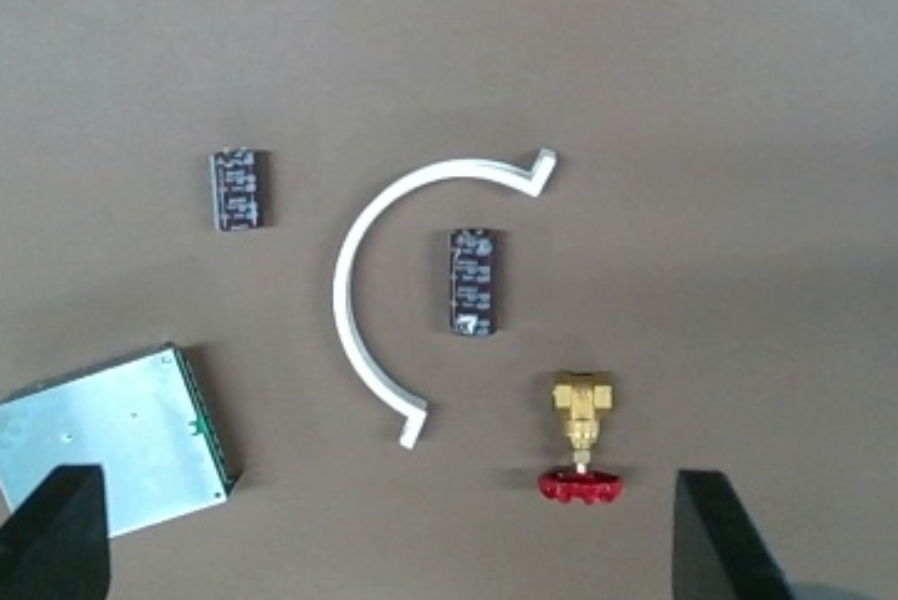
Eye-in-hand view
Could you tell me the side and height adjustment to line the gripper up with the capacitors?
I'd say 11.7cm left and 0.5cm up.
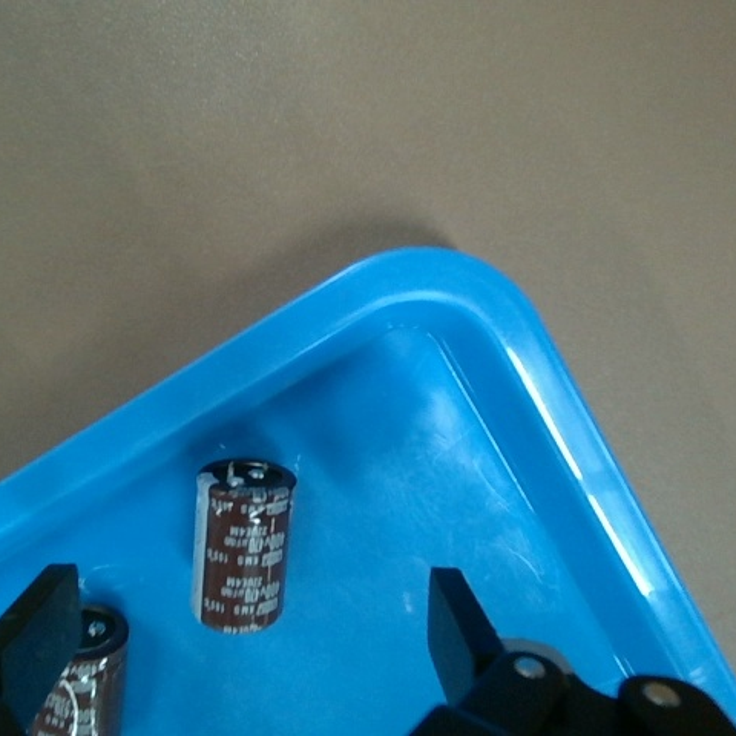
Could you tell me the side and height adjustment to line the gripper up with the brown capacitor?
I'd say 0.4cm left and 1.4cm up.
